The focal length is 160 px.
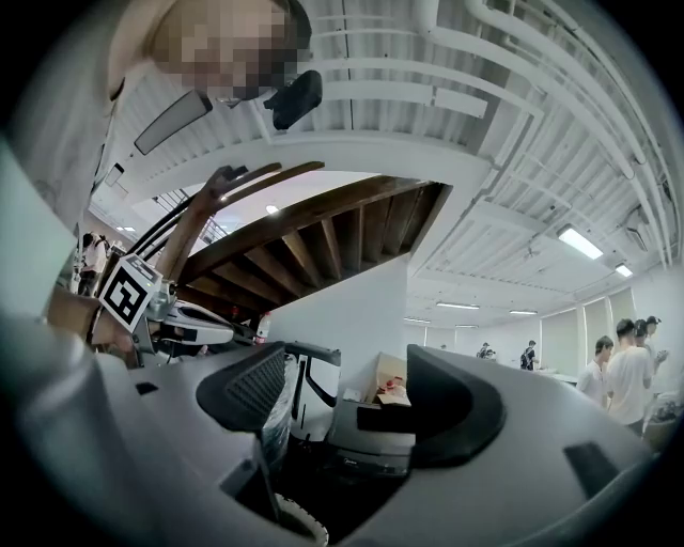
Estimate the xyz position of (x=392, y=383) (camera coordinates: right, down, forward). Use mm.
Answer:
(415, 956, 1185)

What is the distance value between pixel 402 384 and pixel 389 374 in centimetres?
42.0

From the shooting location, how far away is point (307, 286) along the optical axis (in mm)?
2046

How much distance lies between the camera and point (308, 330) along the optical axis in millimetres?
1897

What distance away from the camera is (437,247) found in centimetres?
172.1

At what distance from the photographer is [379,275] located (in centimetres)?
211.8

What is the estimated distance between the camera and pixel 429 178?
3.236 ft

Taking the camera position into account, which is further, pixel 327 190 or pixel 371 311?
pixel 371 311

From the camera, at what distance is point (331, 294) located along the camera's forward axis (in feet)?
6.652

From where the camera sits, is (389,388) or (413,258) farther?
(413,258)

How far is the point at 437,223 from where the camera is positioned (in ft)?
4.533

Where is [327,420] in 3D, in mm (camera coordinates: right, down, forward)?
(-140, 1301, 1106)

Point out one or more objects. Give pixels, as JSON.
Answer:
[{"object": "washing machine", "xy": [368, 434]}]

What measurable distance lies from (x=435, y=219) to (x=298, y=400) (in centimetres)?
200.3

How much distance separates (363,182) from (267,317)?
106.8 cm

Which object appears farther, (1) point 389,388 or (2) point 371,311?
(2) point 371,311

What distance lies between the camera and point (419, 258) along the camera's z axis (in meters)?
2.011

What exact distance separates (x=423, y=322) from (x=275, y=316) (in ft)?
19.213
